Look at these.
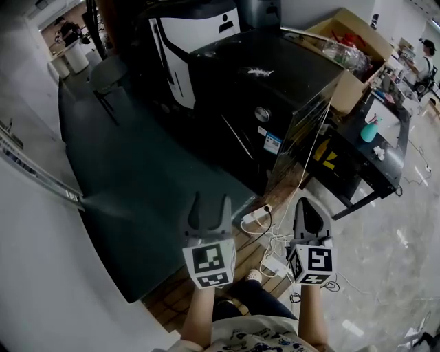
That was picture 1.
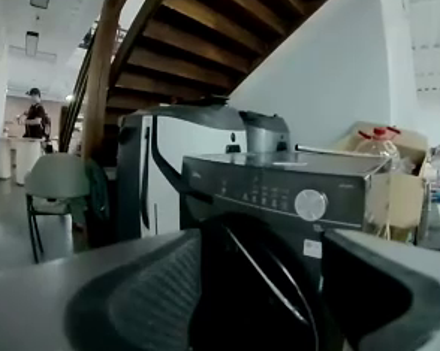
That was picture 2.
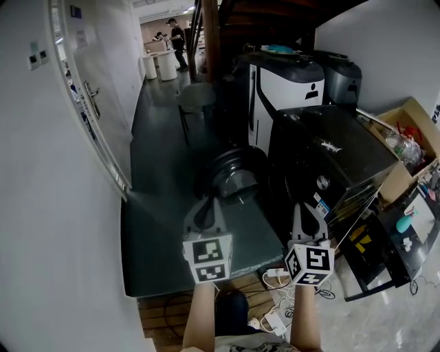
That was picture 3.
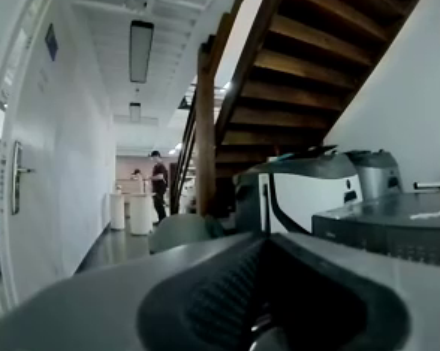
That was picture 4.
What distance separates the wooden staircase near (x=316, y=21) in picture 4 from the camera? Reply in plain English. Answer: The camera is separated from the wooden staircase near (x=316, y=21) in picture 4 by 1.26 m.
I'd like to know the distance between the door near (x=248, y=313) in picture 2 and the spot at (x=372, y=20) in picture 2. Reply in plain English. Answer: The segment joining the door near (x=248, y=313) in picture 2 and the spot at (x=372, y=20) in picture 2 has a length of 2.13 m.
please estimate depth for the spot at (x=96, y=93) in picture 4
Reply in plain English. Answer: The picture puts the spot at (x=96, y=93) in picture 4 at a depth of 2.94 m.
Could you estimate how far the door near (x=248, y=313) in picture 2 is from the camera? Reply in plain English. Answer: The z-distance from the camera to the door near (x=248, y=313) in picture 2 is 0.54 m.
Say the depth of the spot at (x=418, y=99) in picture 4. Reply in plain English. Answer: The spot at (x=418, y=99) in picture 4 is at a depth of 1.32 m.
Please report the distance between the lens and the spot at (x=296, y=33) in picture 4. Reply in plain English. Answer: Measured from the camera, the spot at (x=296, y=33) in picture 4 is 1.26 m away.
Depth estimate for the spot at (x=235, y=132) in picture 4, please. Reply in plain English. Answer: The spot at (x=235, y=132) in picture 4 has a depth from the camera of 2.09 m.
